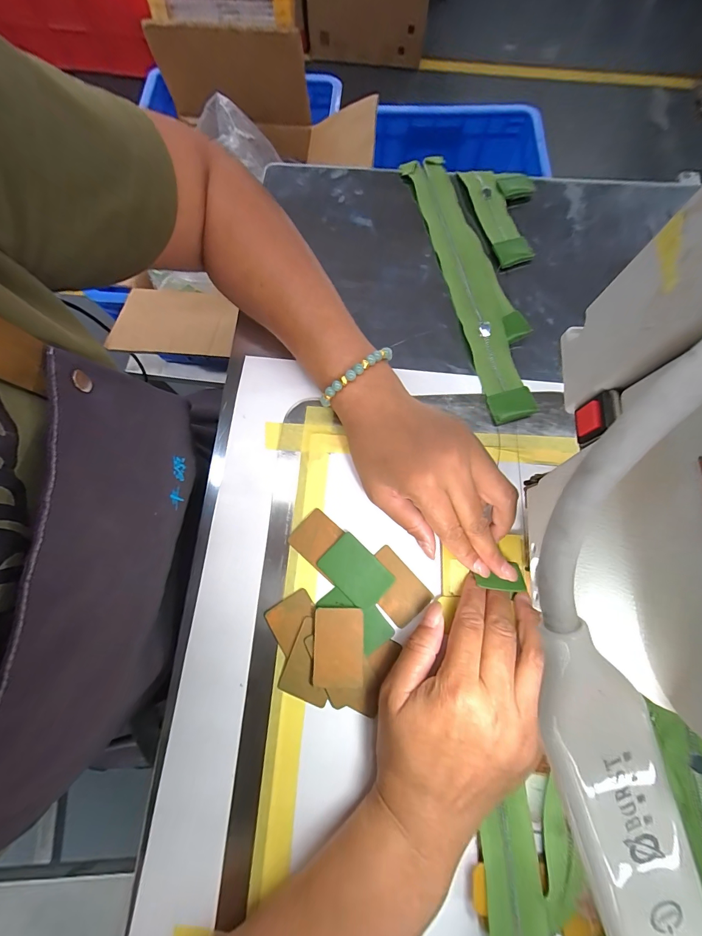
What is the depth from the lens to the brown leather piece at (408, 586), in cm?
26.3
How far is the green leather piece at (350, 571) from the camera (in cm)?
26.4
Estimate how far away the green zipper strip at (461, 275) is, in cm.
32.5
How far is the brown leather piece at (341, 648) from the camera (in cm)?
24.8
